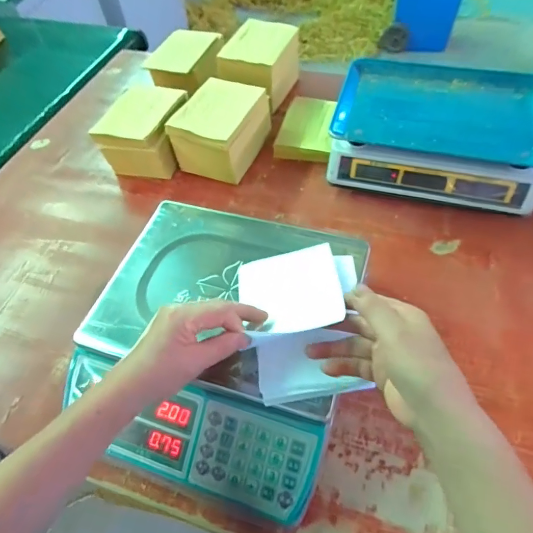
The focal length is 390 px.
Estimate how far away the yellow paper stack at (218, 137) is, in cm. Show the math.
Opposite edges: (217, 78), (218, 180)
True size ≈ 19.1 cm
Apparent size = √((218 - 217)² + (180 - 78)²) = 102 px
Depth = focal length · true size / apparent size = 390 · 19.1 / 102 = 73.0 cm
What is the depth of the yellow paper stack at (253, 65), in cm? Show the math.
Opposite edges: (250, 18), (272, 112)
True size ≈ 20.3 cm
Apparent size = √((272 - 250)² + (112 - 18)²) = 97 px
Depth = focal length · true size / apparent size = 390 · 20.3 / 97 = 81.6 cm
